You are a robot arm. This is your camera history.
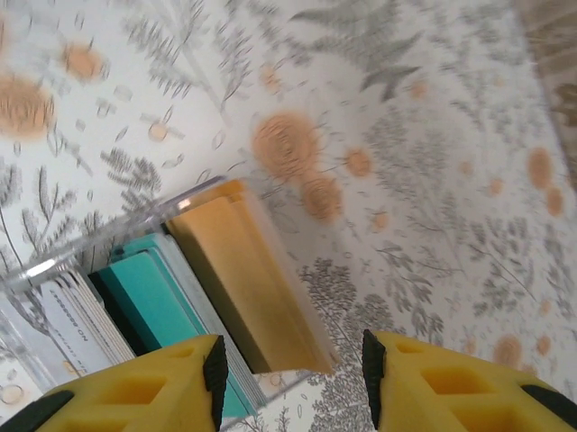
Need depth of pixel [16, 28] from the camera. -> 16.7 centimetres
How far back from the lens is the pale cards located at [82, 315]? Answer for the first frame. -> 13.5 centimetres
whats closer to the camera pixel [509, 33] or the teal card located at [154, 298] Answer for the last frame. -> the teal card located at [154, 298]
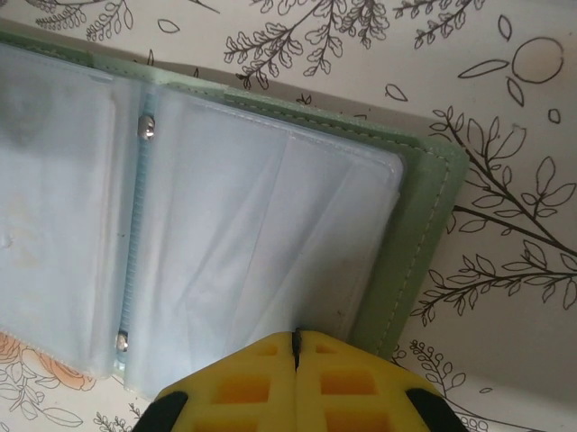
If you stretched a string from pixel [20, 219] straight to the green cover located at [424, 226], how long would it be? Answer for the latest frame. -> 11.9 centimetres
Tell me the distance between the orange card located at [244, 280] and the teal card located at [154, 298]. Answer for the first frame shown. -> 3.7 centimetres
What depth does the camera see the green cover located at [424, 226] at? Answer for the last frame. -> 8.2 centimetres
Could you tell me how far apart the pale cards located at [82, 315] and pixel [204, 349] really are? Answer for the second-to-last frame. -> 8.2 centimetres
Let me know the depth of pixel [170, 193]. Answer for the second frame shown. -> 9.4 centimetres
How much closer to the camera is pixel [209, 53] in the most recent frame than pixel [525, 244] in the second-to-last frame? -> 24.0 centimetres
